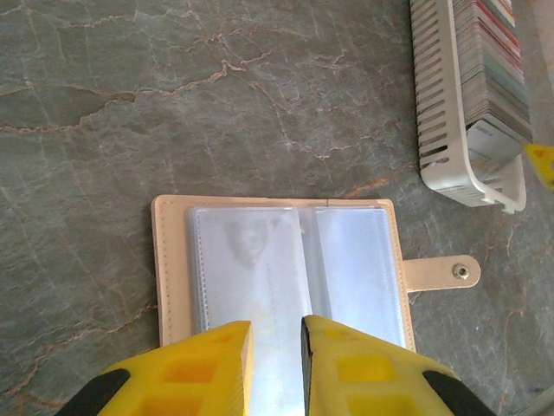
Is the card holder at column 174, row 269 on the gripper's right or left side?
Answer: left
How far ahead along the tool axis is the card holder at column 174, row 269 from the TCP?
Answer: about 3.9 centimetres
